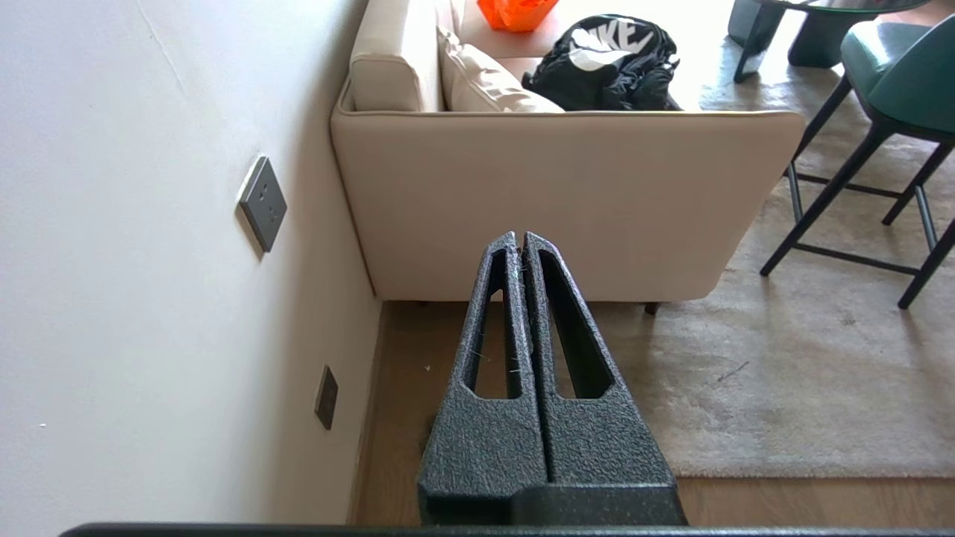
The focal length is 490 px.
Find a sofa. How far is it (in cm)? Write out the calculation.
Pixel: (559, 195)
Endpoints: (335, 149), (793, 151)
Size in the image = sqrt((793 - 335)^2 + (151 - 149)^2) = 458 px
Actual size: about 82.7 cm
Distance = focal length * actual size / size in the image = 490 * 82.7 / 458 = 88.5 cm
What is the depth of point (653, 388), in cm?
123.7
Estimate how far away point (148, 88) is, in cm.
38.7
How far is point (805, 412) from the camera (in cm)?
119.3
